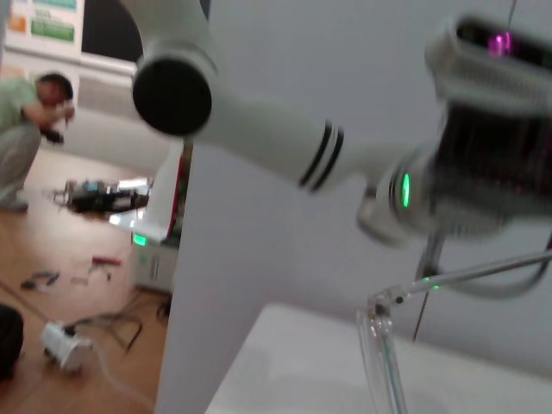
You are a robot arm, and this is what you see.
Question: How far off is the surface at (138, 197) from the surface at (329, 350)? Answer in meters.
Answer: 1.68 m.

Question: Please report the distance between the lens and the surface at (138, 197). Answer in meters.
Answer: 2.22 m.

Question: camera to the surface at (458, 398) distance pls
Answer in meters.
Answer: 0.66 m.

Question: At what distance from the camera does the surface at (17, 399) appear? Answer in meters.
Answer: 1.24 m.

Question: The surface at (56, 34) and the surface at (497, 15): which one is nearer to the camera?
Answer: The surface at (497, 15).

